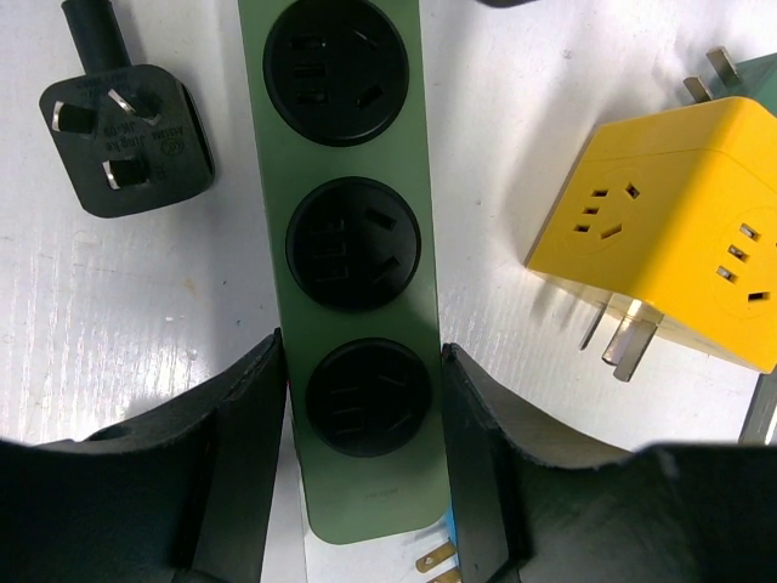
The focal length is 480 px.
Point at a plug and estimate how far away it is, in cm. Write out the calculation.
Location: (123, 122)
Opposite edges: (49, 131), (176, 79)
Size in the image = sqrt((176 - 49)^2 + (131 - 79)^2) = 137 px
Actual size: about 3.4 cm
Depth = focal length * actual size / size in the image = 480 * 3.4 / 137 = 11.9 cm
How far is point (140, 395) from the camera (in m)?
0.151
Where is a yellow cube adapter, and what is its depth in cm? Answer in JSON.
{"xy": [662, 224], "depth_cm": 12.5}
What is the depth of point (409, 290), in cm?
13.4
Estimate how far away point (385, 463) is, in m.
0.144
